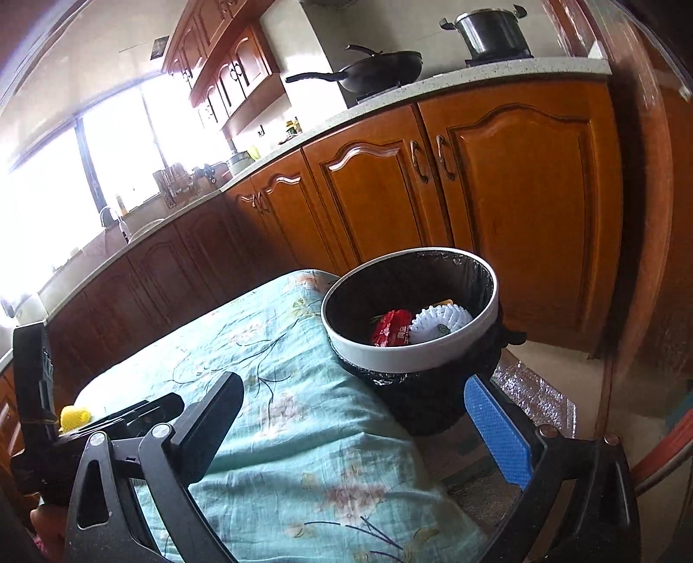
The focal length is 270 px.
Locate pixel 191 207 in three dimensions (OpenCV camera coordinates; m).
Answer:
(-0.953, -0.533, 1.319)

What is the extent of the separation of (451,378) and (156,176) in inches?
83.10

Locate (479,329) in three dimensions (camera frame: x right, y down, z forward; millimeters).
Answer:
(111, 28, 215)

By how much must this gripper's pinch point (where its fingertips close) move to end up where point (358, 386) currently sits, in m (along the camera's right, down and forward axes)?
(0.005, 0.049, 0.119)

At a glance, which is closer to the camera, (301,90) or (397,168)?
(397,168)

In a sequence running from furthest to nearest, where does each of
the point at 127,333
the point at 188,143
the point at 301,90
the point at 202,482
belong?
the point at 188,143, the point at 127,333, the point at 301,90, the point at 202,482

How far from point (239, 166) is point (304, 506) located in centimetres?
184.3

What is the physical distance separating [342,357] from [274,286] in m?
0.293

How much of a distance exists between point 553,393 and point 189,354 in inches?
26.21

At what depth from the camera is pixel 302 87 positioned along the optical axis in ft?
3.119

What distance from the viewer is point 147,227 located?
1.372 meters

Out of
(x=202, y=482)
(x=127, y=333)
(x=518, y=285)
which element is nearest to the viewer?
(x=202, y=482)

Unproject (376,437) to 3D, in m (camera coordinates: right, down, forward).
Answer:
(0.019, 0.111, 0.191)

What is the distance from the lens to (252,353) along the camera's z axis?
13.45 inches

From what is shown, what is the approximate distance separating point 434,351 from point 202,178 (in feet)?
6.692

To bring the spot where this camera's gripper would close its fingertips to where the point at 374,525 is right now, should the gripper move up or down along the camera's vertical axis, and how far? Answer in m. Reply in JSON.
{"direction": "down", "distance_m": 0.107}

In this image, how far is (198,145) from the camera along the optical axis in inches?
68.15

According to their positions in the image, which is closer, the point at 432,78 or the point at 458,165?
the point at 432,78

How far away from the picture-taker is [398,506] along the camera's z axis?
0.133 m

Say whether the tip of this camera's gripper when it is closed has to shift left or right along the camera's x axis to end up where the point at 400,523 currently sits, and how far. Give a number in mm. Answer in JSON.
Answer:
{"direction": "right", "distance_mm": 29}

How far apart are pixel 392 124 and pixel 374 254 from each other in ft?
1.495

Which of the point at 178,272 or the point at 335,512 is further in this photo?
the point at 178,272

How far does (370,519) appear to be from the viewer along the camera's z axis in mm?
127

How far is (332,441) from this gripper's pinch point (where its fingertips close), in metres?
0.103

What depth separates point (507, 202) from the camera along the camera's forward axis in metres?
0.508

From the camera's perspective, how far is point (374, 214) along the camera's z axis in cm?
79.8

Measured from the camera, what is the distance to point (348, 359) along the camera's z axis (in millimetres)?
258
